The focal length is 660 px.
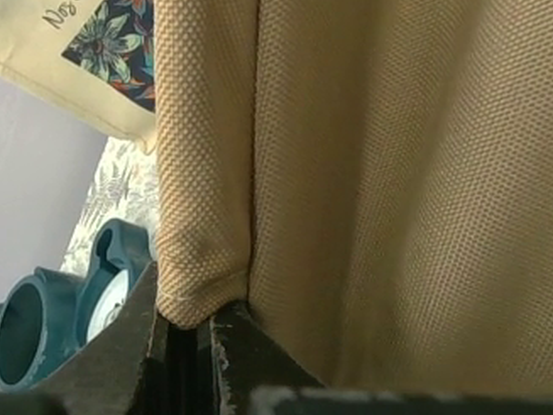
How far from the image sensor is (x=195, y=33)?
4.32 inches

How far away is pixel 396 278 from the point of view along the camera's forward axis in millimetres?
168

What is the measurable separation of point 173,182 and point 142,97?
0.651 m

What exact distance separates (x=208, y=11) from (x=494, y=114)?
0.071 metres

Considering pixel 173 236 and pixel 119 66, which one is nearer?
pixel 173 236

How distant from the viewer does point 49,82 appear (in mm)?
704

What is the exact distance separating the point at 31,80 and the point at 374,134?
2.058ft

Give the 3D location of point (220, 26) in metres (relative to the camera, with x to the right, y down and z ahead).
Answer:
(-0.010, -0.031, 0.112)

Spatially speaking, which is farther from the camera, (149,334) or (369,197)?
(369,197)

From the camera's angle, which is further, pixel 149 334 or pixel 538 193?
pixel 538 193

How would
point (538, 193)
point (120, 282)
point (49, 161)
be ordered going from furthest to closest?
1. point (49, 161)
2. point (120, 282)
3. point (538, 193)

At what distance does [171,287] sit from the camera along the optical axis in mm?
119

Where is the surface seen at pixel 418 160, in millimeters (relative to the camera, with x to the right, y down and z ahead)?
(32, -11, 157)

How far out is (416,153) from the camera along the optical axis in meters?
0.157

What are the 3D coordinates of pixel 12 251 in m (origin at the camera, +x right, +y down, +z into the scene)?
(-0.356, 0.060, 0.858)

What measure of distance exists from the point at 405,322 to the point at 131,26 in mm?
584

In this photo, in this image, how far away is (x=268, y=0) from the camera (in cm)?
11.9

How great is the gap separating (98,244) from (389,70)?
606 mm

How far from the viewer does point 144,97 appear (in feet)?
2.434

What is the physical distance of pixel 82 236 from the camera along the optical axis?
0.850 metres

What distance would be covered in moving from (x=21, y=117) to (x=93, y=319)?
341 mm

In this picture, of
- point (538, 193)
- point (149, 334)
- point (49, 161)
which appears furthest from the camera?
point (49, 161)

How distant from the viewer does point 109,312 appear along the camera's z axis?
0.670 meters
